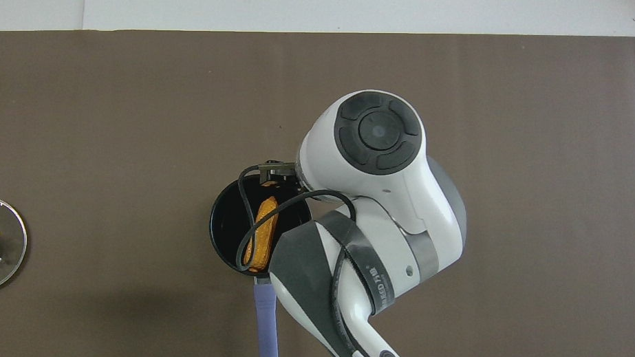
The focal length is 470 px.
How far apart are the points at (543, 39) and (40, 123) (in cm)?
99.1
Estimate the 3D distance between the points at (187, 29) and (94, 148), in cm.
29.7
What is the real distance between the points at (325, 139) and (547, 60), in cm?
76.4
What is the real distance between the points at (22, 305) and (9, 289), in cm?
3.8
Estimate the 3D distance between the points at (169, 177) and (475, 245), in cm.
58.7
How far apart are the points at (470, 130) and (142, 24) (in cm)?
67.2
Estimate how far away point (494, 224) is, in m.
0.885
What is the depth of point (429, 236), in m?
0.401
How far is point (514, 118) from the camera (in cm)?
91.0
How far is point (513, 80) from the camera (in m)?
0.925
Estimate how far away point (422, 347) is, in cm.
85.3
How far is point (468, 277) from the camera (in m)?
0.864
